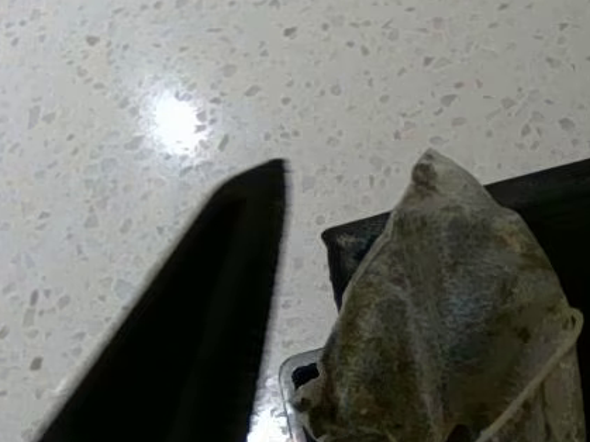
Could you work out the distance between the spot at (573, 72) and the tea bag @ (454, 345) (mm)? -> Best guess: 150 mm.
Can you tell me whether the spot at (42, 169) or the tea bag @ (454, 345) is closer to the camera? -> The tea bag @ (454, 345) is nearer the lens.
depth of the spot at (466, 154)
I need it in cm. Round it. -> It's 24 cm away.
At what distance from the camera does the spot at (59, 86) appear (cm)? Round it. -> Around 27 cm.
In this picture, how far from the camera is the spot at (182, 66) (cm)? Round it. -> About 27 cm.
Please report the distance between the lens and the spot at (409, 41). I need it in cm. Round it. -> Its depth is about 26 cm.
